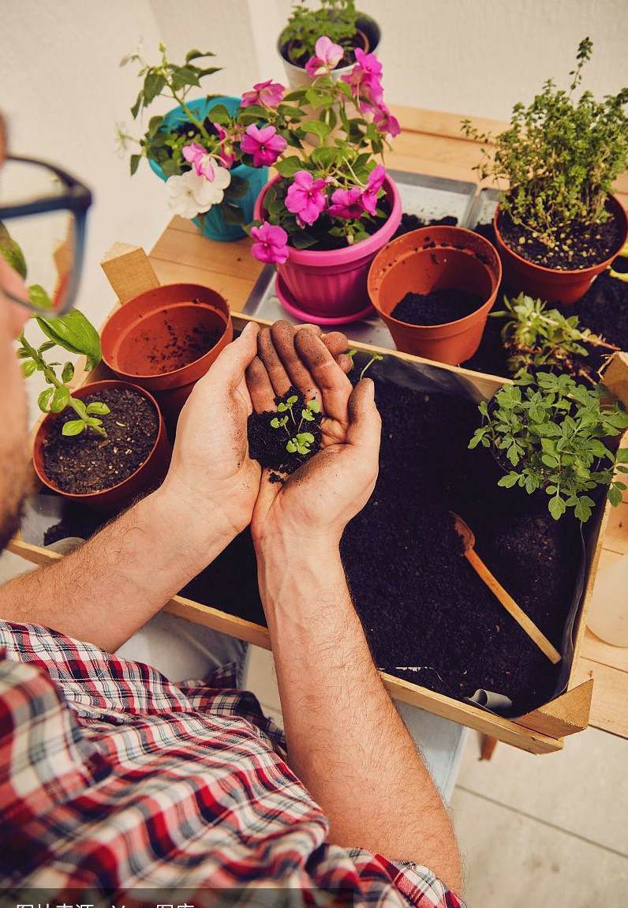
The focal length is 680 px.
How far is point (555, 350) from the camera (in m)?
0.605
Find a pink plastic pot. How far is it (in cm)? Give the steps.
Position in the image: (334, 267)
Edges: (292, 302), (399, 211)
Span in the image = sqrt((399 - 292)**2 + (302 - 211)**2) = 140 px
Physical span ~ 13.0 cm
Distance = focal length * physical span / span in the image = 680 * 13.0 / 140 = 63.1 cm
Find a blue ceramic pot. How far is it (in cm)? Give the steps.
Position in the image: (242, 171)
Edges: (197, 99), (239, 239)
Span in the image = sqrt((239 - 197)**2 + (239 - 99)**2) = 146 px
Physical span ~ 15.3 cm
Distance = focal length * physical span / span in the image = 680 * 15.3 / 146 = 71.3 cm
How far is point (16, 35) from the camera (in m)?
0.745
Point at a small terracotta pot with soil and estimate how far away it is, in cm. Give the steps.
Position in the image: (435, 291)
Edges: (432, 358), (439, 228)
Span in the image = sqrt((439 - 432)**2 + (358 - 228)**2) = 130 px
Physical span ~ 11.9 cm
Distance = focal length * physical span / span in the image = 680 * 11.9 / 130 = 62.2 cm
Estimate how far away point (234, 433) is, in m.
0.533
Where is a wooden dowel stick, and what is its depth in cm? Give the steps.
Position in the image: (513, 606)
Edges: (466, 549), (558, 661)
Span in the image = sqrt((558 - 466)**2 + (661 - 549)**2) = 145 px
Physical span ~ 11.1 cm
Distance = focal length * physical span / span in the image = 680 * 11.1 / 145 = 52.1 cm
